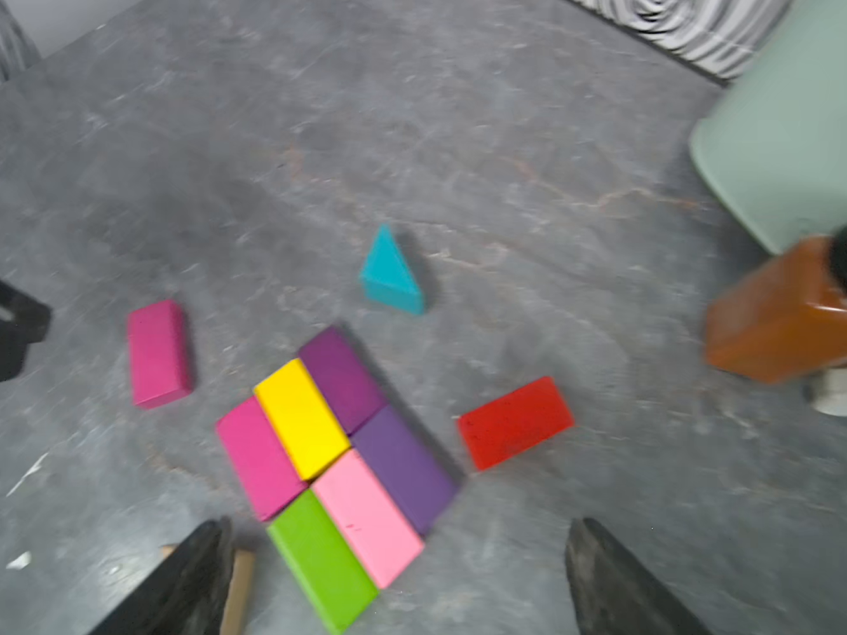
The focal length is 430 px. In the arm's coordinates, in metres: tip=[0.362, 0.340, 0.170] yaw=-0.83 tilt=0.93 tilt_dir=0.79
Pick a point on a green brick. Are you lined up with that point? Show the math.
Green brick: at (325, 567)
Spot straight below the gripper: (421, 532)
Gap right in the image ≈ -0.049 m
Gap up in the image ≈ -0.015 m
Image right, in the arm's axes = (cos(yaw), sin(yaw)) = (cos(-0.83), sin(-0.83)) = (0.675, -0.738)
Image up, in the arm's axes = (-sin(yaw), cos(yaw)) = (0.738, 0.675)
Move = gap right × image right + gap up × image up = -0.049 × (0.675, -0.738) + (-0.015) × (0.738, 0.675) = (-0.044, 0.026) m
Target = tip + move = (0.362, 0.340) + (-0.044, 0.026) = (0.318, 0.366) m
Length of the move = √((-0.044)² + 0.026²) = 0.051 m
Lined up (within 0.02 m)? 0.051 ≥ 0.02, so no
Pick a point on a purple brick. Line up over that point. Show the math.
Purple brick: at (397, 456)
Spot straight below the gripper: (421, 532)
Gap right in the image ≈ -0.013 m
Gap up in the image ≈ 0.036 m
Image right, in the arm's axes = (cos(yaw), sin(yaw)) = (cos(-0.83), sin(-0.83)) = (0.675, -0.738)
Image up, in the arm's axes = (-sin(yaw), cos(yaw)) = (0.738, 0.675)
Move = gap right × image right + gap up × image up = -0.013 × (0.675, -0.738) + 0.036 × (0.738, 0.675) = (0.018, 0.034) m
Target = tip + move = (0.362, 0.340) + (0.018, 0.034) = (0.380, 0.374) m
Length of the move = √(0.018² + 0.034²) = 0.038 m
Lined up already (within 0.02 m)? 0.038 ≥ 0.02, so no
